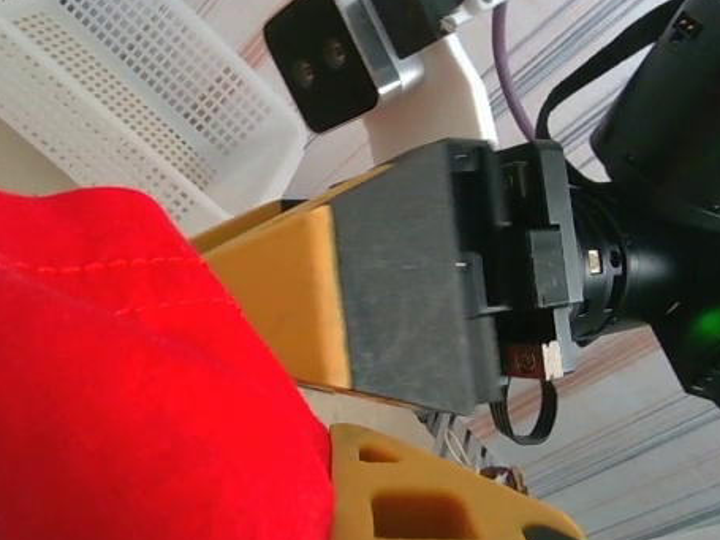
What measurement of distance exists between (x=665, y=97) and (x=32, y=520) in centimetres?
19.6

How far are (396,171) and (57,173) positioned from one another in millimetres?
479

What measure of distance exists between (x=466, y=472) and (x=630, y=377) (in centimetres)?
70.7

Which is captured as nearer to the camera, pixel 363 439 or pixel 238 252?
pixel 363 439

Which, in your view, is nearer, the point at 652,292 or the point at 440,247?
the point at 440,247

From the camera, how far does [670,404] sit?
716 mm

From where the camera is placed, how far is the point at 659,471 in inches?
29.59

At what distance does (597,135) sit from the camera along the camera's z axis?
215 mm

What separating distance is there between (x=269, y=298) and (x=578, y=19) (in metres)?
0.585

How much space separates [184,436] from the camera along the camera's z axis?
5.7 cm

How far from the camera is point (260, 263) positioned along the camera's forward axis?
121 millimetres

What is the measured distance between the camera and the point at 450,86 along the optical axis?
190 mm

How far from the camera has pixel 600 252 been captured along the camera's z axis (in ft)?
0.659

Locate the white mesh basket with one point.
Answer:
(86,43)

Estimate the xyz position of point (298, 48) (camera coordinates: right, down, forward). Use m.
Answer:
(-0.020, -0.073, 0.197)

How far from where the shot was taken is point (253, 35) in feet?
2.243

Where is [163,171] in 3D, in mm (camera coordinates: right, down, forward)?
(-153, -76, 467)
